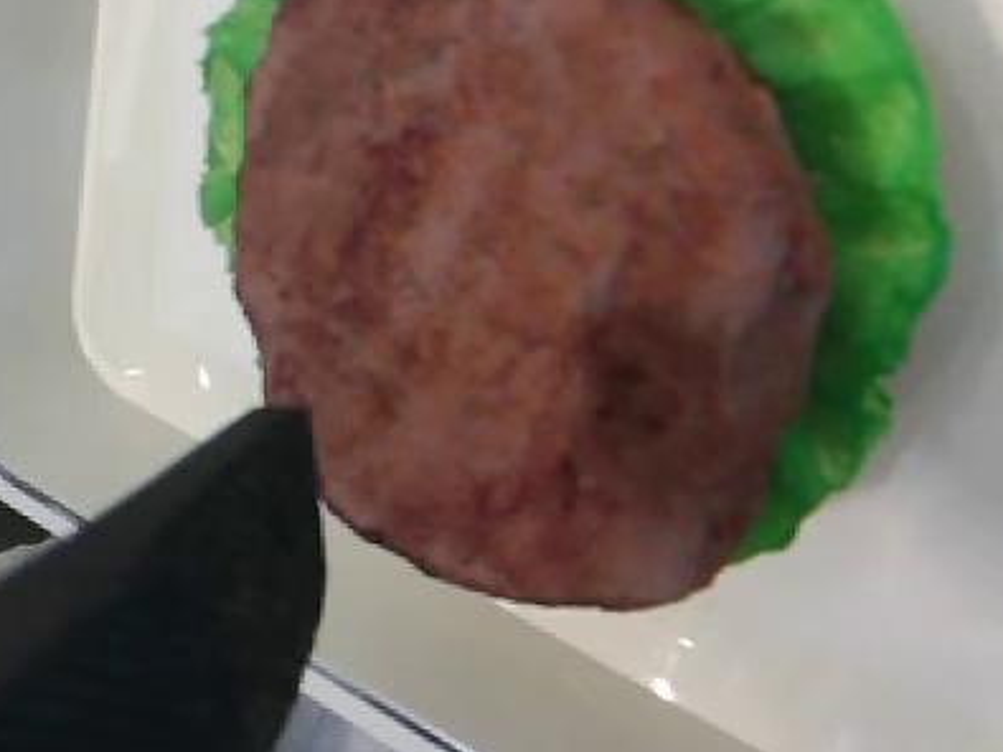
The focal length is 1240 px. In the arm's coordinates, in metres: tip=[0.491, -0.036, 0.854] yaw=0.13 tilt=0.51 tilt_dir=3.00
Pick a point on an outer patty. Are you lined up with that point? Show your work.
Outer patty: at (534, 257)
Where the gripper would land: (807, 381)
Gap right in the picture ≈ -0.029 m
Gap up in the picture ≈ 0.016 m
Picture right, in the arm's axes = (cos(yaw), sin(yaw)) = (cos(0.13), sin(0.13)) = (0.992, 0.130)
Picture up, in the arm's axes = (-sin(yaw), cos(yaw)) = (-0.130, 0.992)
Move = gap right × picture right + gap up × picture up = -0.029 × (0.992, 0.130) + 0.016 × (-0.130, 0.992) = (-0.031, 0.012) m
New position = tip + move = (0.491, -0.036) + (-0.031, 0.012) = (0.460, -0.024) m
Length of the move = √((-0.031)² + 0.012²) = 0.033 m
Lined up (within 0.02 m)? 0.033 ≥ 0.02, so no
